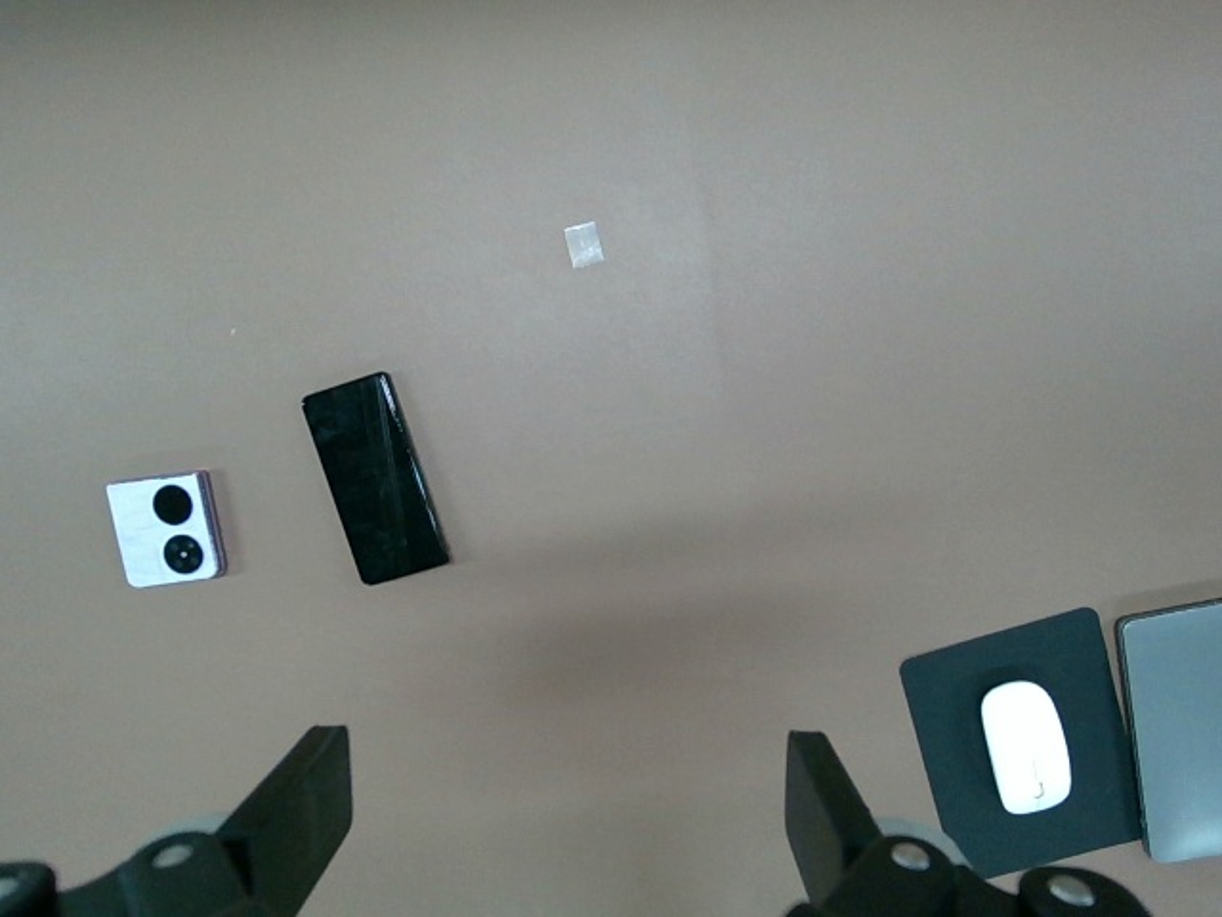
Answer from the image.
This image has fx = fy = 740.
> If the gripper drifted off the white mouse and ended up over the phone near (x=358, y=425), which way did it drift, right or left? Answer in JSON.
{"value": "left"}
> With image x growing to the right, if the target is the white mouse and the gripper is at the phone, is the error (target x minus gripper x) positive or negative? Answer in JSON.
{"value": "positive"}
